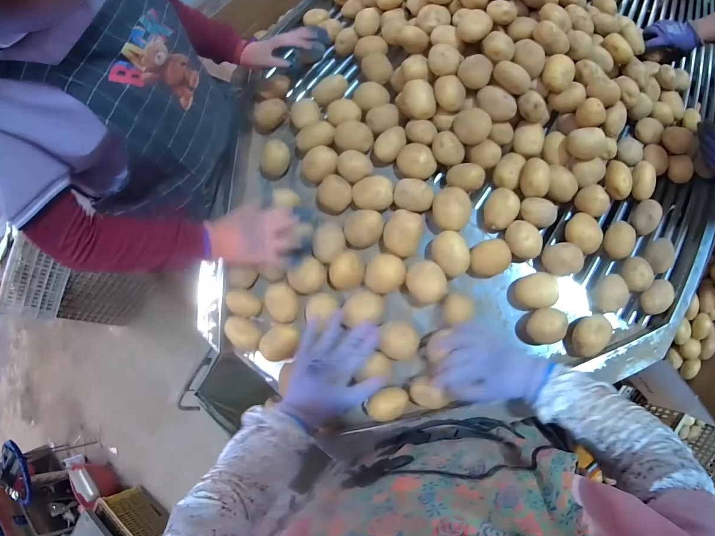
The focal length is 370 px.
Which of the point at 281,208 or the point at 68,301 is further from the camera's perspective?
the point at 68,301

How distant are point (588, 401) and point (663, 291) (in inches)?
10.24

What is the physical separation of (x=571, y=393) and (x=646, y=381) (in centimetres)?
46.5

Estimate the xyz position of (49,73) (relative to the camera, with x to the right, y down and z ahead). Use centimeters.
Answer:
(-36.4, -23.0, 26.8)

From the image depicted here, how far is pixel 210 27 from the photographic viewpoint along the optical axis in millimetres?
531

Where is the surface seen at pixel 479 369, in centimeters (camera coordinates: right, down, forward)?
(15.9, 13.3, 44.7)

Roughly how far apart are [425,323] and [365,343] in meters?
0.107

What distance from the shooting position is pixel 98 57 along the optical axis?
315mm

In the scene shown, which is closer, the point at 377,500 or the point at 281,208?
the point at 377,500

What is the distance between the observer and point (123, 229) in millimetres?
429

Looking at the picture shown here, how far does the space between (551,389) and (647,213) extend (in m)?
0.359

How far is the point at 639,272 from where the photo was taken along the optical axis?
437 millimetres

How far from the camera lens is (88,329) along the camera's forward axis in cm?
159.1

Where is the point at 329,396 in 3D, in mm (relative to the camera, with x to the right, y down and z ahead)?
(-37, 178, 485)

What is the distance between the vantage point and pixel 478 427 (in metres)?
0.441

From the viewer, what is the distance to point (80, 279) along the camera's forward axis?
3.677 feet

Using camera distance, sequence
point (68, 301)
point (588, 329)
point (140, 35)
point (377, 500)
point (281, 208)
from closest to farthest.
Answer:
1. point (377, 500)
2. point (140, 35)
3. point (588, 329)
4. point (281, 208)
5. point (68, 301)

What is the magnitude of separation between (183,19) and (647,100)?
873 millimetres

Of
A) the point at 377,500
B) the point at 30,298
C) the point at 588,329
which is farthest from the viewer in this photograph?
the point at 30,298

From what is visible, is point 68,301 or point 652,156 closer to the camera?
point 652,156

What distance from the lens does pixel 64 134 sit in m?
0.317

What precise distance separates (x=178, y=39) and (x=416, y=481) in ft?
2.088

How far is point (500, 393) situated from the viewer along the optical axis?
0.428m
